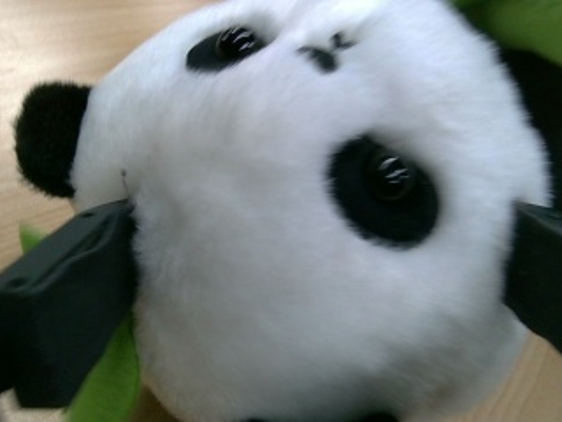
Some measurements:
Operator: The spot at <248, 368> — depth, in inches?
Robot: 3.1
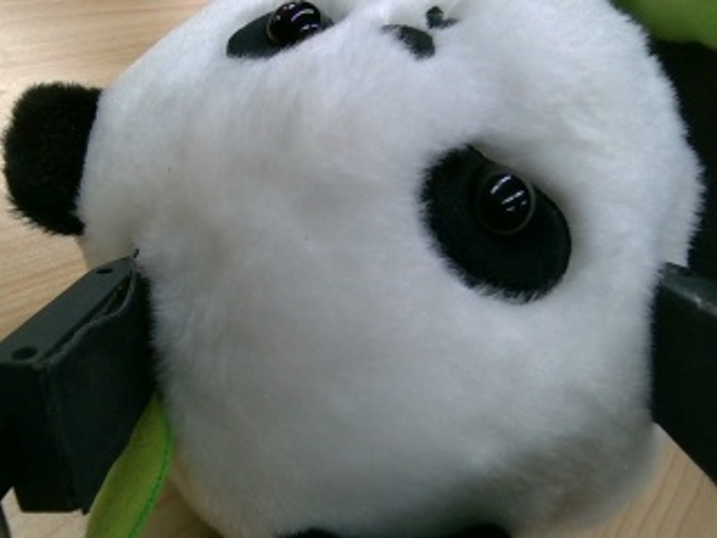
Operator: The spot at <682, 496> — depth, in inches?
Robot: 6.1
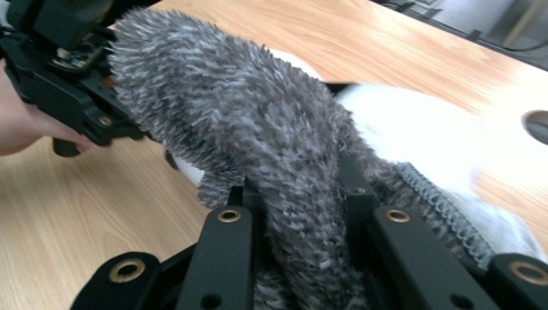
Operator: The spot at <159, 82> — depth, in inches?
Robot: 3.5
